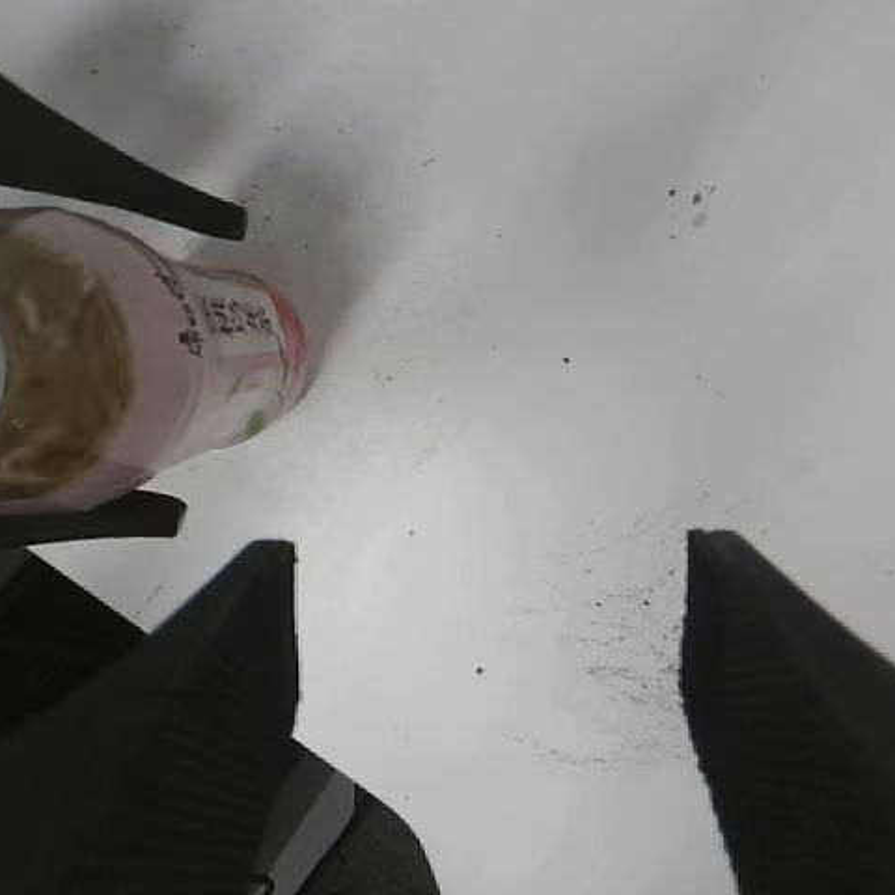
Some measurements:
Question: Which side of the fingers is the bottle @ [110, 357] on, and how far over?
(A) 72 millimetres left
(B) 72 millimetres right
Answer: (A) 72 millimetres left

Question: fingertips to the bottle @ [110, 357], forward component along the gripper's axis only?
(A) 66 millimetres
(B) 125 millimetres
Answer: (A) 66 millimetres

